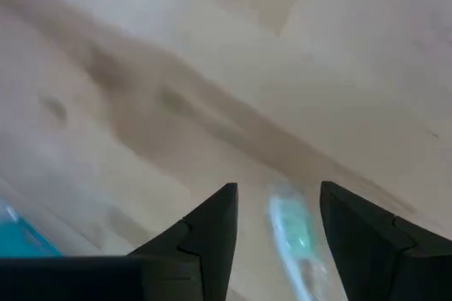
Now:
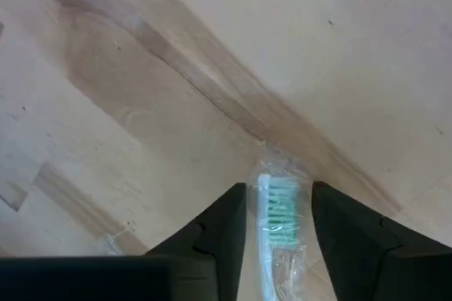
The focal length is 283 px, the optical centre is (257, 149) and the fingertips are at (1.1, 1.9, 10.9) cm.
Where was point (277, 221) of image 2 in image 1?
[294, 237]
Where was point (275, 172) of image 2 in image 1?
[284, 192]
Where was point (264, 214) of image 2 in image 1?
[281, 232]
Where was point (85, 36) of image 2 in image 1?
[121, 102]
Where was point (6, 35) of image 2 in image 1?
[69, 117]
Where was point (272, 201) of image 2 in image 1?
[285, 220]
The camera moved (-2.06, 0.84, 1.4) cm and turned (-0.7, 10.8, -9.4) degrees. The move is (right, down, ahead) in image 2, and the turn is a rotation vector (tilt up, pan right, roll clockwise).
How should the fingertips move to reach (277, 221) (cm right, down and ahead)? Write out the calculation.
In image 1: (294, 237)
Lens distortion: small
Corrected for the turn = (294, 237) rotated by (0.7, -10.8, 9.4) degrees = (226, 234)
Disparity in x = 226 − 277 = -51 px
Pixels from centre = 226 − 257 = -31 px
Depth = (focal length × move right − pixels from centre × move ahead) ÷ disparity = (283 × (-2.06) − (-31) × 1.4) ÷ (-51) = (-582.98 − (-43.4)) ÷ (-51) = -539.58 ÷ (-51) = 10.6 cm
Right of the camera = (x − centre x) × depth ÷ focal length = (277 − 257) × 10.6 ÷ 283 = 0.7 cm
Down from the camera = (y − centre y) × depth ÷ focal length = (221 − 149) × 10.6 ÷ 283 = 2.7 cm
From the fingertips = (right, down, depth) − fingertips = (0.7, 2.7, 10.6) − (1.1, 1.9, 10.9) = (-0.4, 0.8, -0.3) cm
Would the fingertips close on that exact spot? yes
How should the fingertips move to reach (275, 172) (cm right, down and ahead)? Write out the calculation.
In image 1: (284, 192)
Lens distortion: small
Corrected for the turn = (284, 192) rotated by (0.7, -10.8, 9.4) degrees = (224, 188)
Disparity in x = 224 − 275 = -51 px
Pixels from centre = 224 − 257 = -33 px
Depth = (focal length × move right − pixels from centre × move ahead) ÷ disparity = (283 × (-2.06) − (-33) × 1.4) ÷ (-51) = (-582.98 − (-46.2)) ÷ (-51) = -536.78 ÷ (-51) = 10.5 cm
Right of the camera = (x − centre x) × depth ÷ focal length = (275 − 257) × 10.5 ÷ 283 = 0.7 cm
Down from the camera = (y − centre y) × depth ÷ focal length = (172 − 149) × 10.5 ÷ 283 = 0.9 cm
From the fingertips = (right, down, depth) − fingertips = (0.7, 0.9, 10.5) − (1.1, 1.9, 10.9) = (-0.4, -1.0, -0.4) cm
Would the fingertips close on that exact spot? maybe
